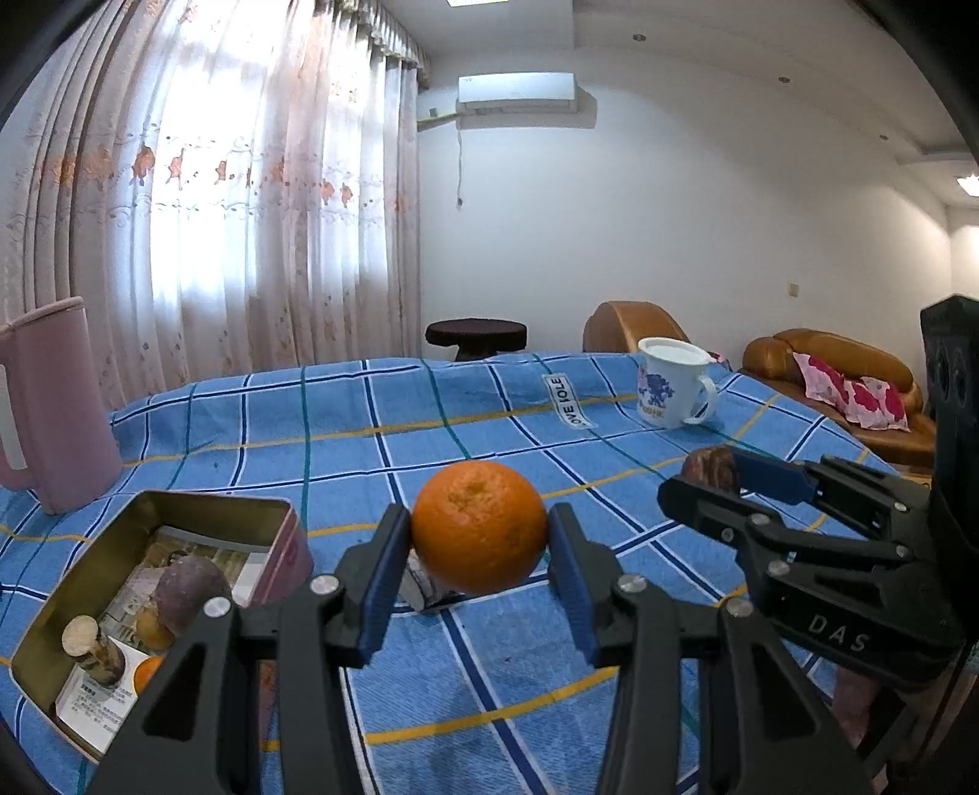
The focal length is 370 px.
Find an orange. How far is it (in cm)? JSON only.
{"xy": [477, 517], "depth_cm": 10.8}
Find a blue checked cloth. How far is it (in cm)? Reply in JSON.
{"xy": [477, 696], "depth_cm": 14.0}
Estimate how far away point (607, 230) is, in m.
2.177
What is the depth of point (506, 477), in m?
0.120
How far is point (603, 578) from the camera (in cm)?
7.9
